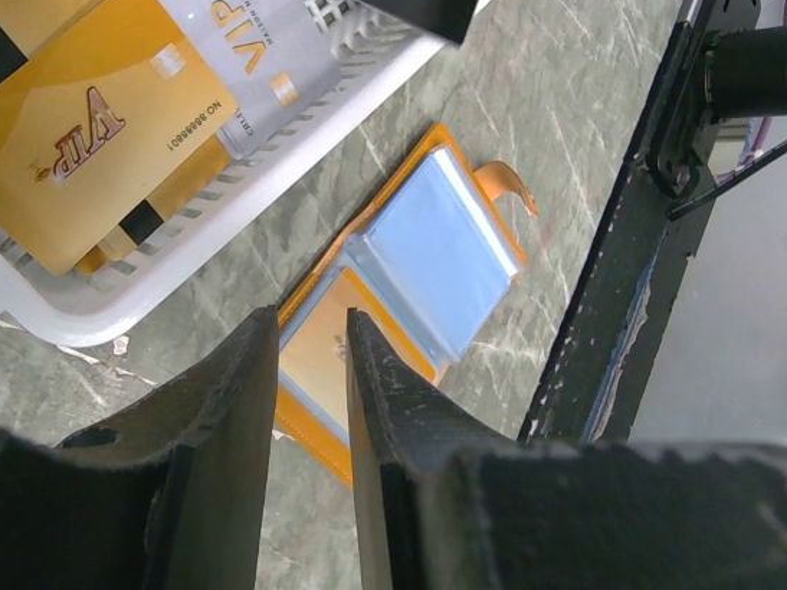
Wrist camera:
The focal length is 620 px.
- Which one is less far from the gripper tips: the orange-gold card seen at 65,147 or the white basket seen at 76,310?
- Should be the white basket.
